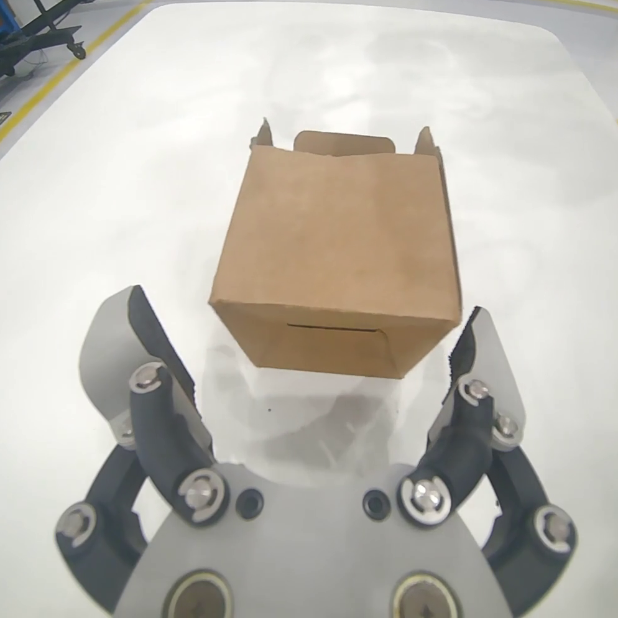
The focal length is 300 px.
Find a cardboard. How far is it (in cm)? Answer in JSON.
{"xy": [336, 272], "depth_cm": 9.9}
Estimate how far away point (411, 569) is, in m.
0.05
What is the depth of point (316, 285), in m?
0.10
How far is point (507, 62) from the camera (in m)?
0.33
